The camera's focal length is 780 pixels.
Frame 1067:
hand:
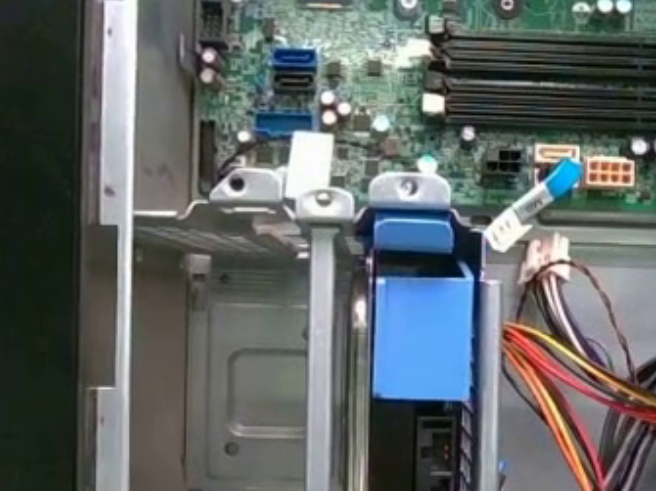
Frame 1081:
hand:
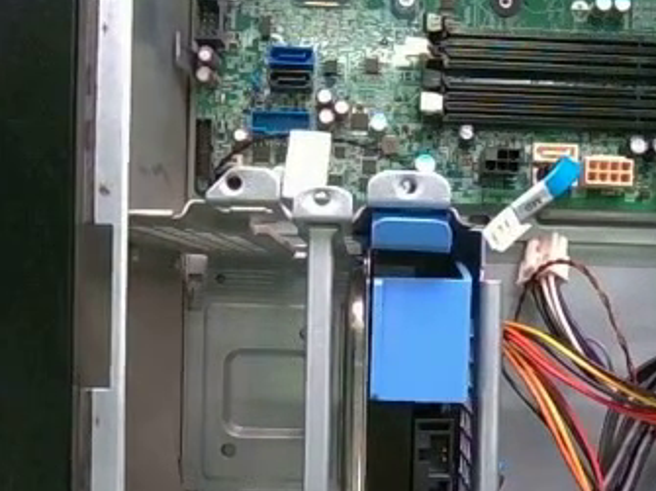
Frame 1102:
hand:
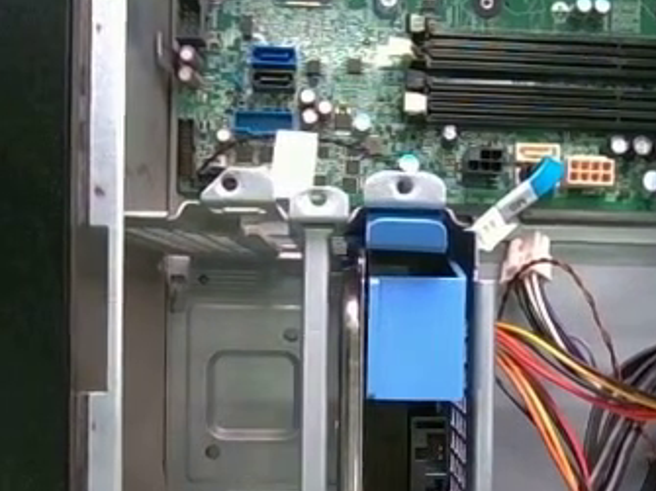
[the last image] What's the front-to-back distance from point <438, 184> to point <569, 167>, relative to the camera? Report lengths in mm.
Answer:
132 mm
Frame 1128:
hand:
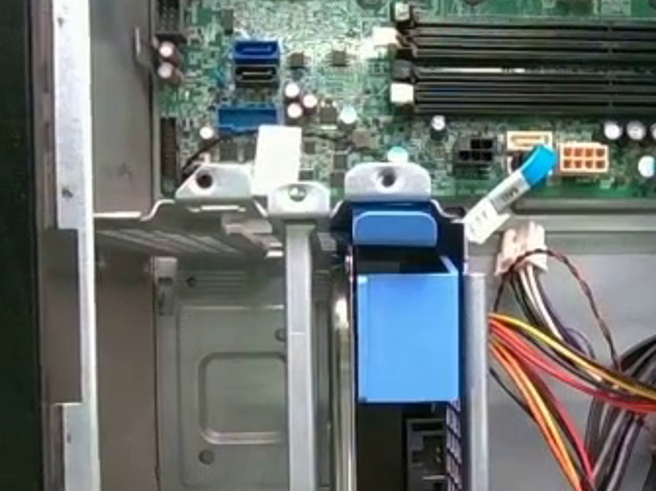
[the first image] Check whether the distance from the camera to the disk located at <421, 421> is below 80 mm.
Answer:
no
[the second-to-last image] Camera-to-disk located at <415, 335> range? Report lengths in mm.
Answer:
163 mm
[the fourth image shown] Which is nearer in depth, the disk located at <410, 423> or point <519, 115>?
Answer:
the disk located at <410, 423>
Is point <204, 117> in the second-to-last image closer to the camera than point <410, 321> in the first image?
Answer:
no
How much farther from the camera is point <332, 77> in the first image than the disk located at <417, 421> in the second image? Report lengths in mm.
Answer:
146 mm
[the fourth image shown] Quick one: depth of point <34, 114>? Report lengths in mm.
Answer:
144 mm
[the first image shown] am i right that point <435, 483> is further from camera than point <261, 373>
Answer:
no
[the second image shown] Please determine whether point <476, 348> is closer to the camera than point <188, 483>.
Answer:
yes
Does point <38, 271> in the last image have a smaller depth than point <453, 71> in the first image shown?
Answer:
yes
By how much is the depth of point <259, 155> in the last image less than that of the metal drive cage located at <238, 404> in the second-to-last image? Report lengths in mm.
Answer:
75 mm
